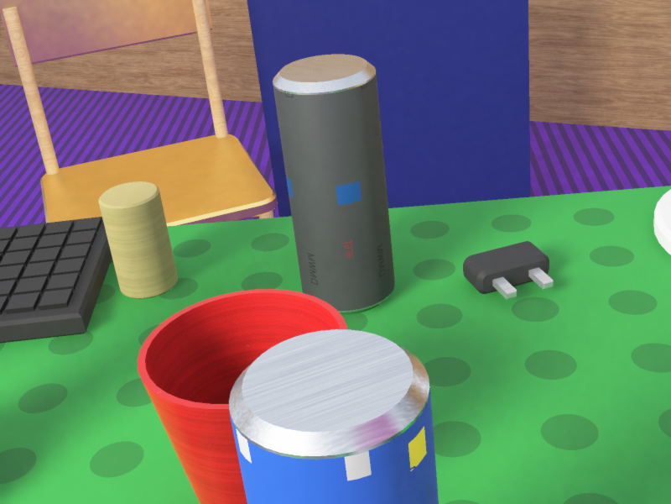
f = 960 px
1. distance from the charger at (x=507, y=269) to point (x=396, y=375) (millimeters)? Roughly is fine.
approximately 293 millimetres
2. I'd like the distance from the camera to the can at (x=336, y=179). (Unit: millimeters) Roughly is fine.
approximately 487 millimetres
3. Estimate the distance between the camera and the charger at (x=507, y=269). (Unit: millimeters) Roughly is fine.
approximately 528 millimetres
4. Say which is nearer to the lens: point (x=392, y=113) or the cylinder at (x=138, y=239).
the cylinder at (x=138, y=239)
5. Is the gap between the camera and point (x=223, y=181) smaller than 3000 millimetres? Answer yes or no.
yes
